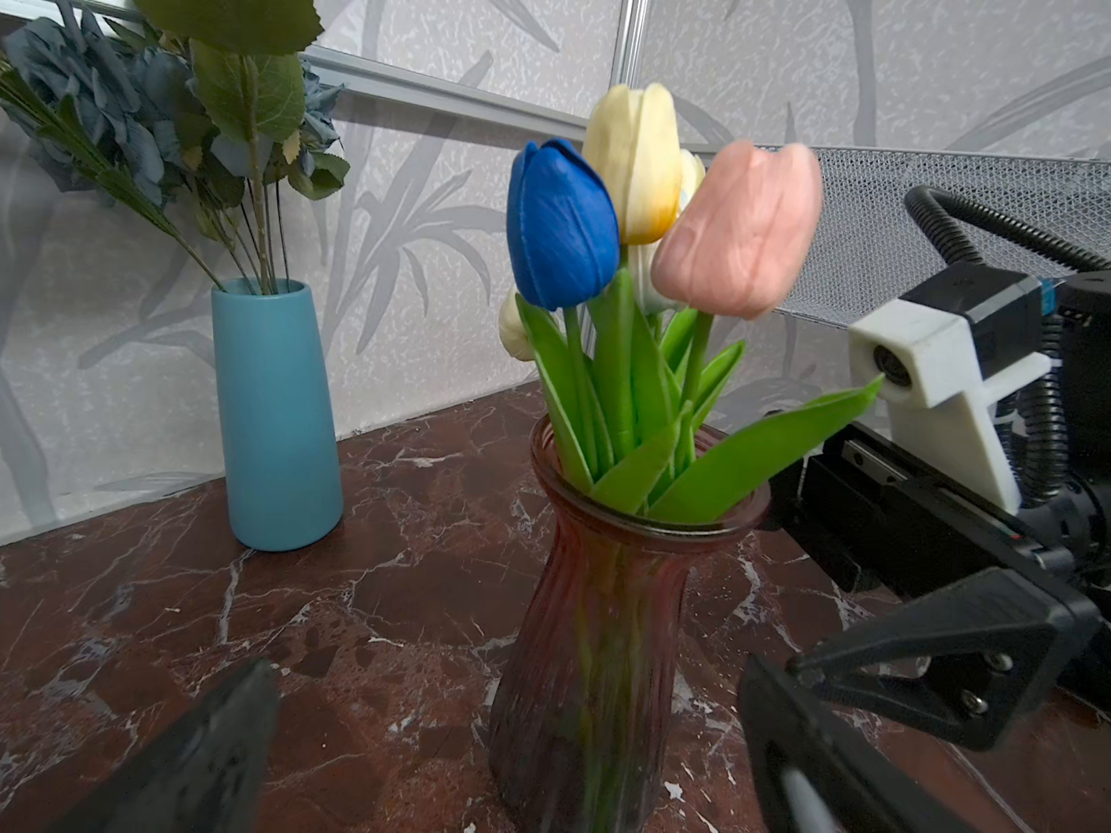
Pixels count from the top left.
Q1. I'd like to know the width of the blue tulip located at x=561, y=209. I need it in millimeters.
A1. It measures about 31 mm.

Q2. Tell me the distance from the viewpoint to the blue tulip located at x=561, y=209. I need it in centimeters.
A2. It's roughly 12.6 cm from the lens.

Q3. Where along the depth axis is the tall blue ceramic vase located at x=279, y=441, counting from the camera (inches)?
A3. It's 15.1 in away.

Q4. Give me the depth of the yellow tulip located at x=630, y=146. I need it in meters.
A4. I'd estimate 0.139 m.

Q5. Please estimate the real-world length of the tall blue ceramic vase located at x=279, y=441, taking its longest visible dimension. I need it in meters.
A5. Estimated 0.209 m.

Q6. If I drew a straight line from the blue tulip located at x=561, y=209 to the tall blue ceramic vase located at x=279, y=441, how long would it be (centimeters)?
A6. I get 33.4 cm.

